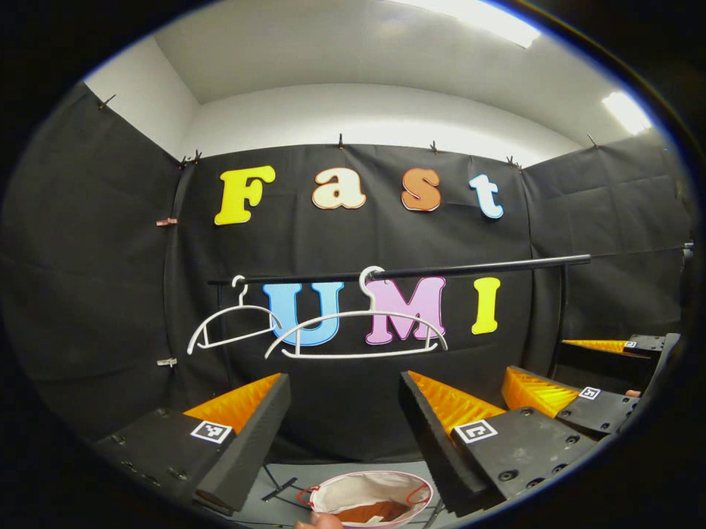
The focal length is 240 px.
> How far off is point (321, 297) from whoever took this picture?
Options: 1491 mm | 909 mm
909 mm
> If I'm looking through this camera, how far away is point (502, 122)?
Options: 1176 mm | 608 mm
1176 mm
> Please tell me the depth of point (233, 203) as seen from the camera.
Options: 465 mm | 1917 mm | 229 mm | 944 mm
944 mm
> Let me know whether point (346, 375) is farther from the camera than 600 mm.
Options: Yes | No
Yes
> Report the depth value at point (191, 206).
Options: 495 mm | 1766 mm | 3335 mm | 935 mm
935 mm
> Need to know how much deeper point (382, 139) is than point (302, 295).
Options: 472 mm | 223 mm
223 mm
